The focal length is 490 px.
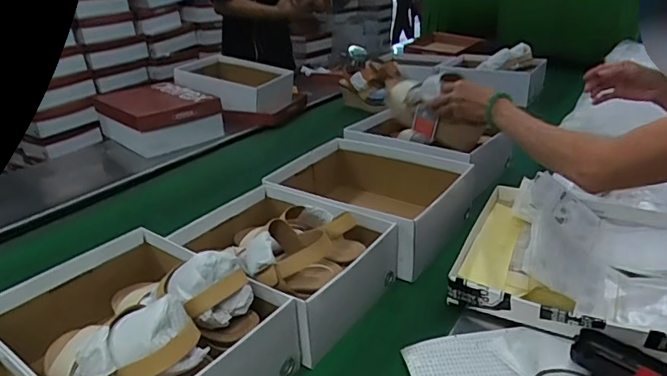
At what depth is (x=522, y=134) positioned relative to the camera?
754 millimetres

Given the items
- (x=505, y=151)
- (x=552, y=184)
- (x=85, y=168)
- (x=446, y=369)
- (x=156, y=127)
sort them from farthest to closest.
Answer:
(x=85, y=168) > (x=156, y=127) > (x=505, y=151) > (x=552, y=184) > (x=446, y=369)

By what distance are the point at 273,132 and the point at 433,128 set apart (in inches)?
27.48

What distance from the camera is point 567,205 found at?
2.632ft

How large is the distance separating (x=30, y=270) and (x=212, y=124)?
1.924 feet

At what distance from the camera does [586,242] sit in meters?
0.727

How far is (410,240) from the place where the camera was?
73.6 centimetres

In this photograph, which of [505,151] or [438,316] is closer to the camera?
[438,316]

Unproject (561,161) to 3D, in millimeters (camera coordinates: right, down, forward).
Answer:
(313, -36, 675)

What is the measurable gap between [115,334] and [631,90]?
95.1 cm

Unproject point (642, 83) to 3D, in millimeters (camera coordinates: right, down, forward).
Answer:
(580, -195, 920)

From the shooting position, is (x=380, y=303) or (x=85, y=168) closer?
(x=380, y=303)

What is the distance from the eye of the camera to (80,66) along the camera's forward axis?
234.5cm

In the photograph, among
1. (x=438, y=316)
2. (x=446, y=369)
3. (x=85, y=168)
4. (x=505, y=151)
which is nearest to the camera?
(x=446, y=369)

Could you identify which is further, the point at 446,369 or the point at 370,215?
the point at 370,215

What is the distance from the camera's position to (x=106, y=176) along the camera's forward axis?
2088 millimetres

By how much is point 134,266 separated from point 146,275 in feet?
0.071

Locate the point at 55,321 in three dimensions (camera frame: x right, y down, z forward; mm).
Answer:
(-353, 169, 624)

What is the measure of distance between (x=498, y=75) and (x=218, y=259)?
1.267 metres

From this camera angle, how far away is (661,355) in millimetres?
553

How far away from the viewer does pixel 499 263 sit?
0.728m

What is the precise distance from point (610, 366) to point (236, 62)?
5.192ft

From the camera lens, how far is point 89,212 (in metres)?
1.123
